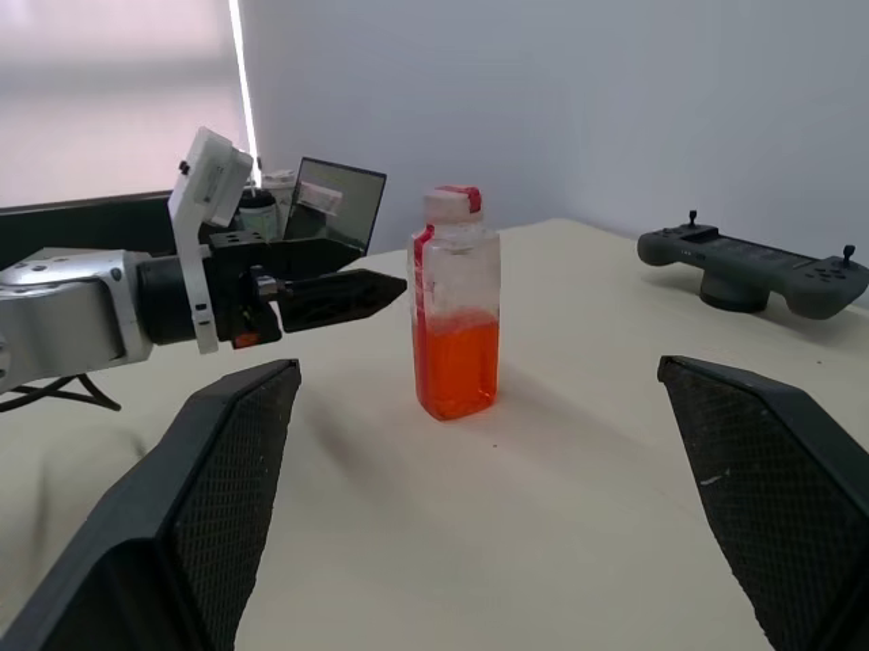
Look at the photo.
### In a re-render with exponential distance fog, which would show stronger contrast, the controller or the cap at pixel (451, 204)?
the cap

### If one sentence says the controller is not left of centre and another says the controller is not right of centre, which sentence is wrong, the first or the second?
the second

### If the controller gets towed away from the middle of the image, which side goes last, left or right?
left

### Under the convention that brightness falls off with distance from the lens in a depth image, which object shows up more dimly, the controller or the bottle at pixel (454, 258)?
the controller

